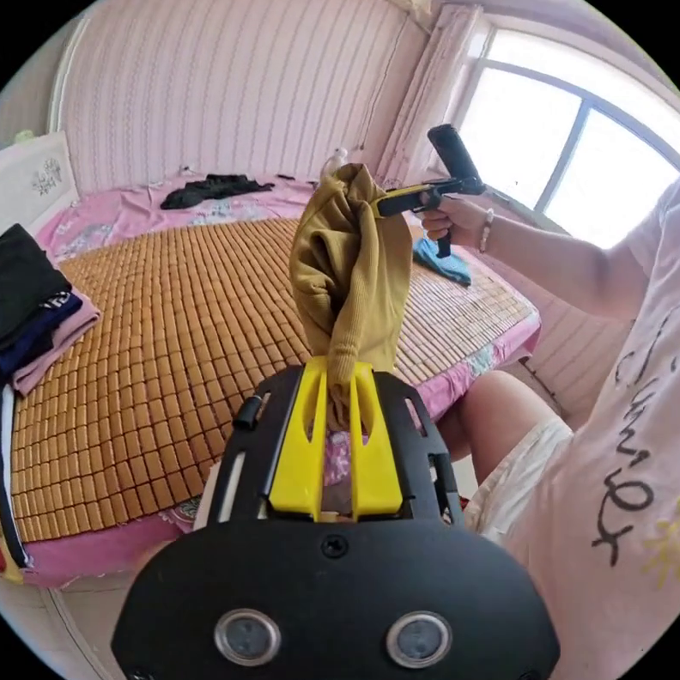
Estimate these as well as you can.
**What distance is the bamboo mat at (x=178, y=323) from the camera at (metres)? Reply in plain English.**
The camera's distance to the bamboo mat at (x=178, y=323) comes out to 0.491 metres.

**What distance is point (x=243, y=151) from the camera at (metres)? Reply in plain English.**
The camera's distance to point (x=243, y=151) comes out to 1.640 metres.

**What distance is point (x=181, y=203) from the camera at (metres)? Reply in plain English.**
The camera's distance to point (x=181, y=203) comes out to 0.966 metres.

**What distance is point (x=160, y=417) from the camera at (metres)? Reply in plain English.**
The camera's distance to point (x=160, y=417) comes out to 0.340 metres.

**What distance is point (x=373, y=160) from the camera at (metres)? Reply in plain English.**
The camera's distance to point (x=373, y=160) comes out to 2.291 metres.

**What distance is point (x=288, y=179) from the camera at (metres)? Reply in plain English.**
The camera's distance to point (x=288, y=179) comes out to 1.726 metres.

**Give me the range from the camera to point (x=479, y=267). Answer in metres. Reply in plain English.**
Along the camera's viewing axis, point (x=479, y=267) is 1.340 metres out.

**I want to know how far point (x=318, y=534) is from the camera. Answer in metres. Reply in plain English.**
The distance between the lens and point (x=318, y=534) is 0.046 metres.

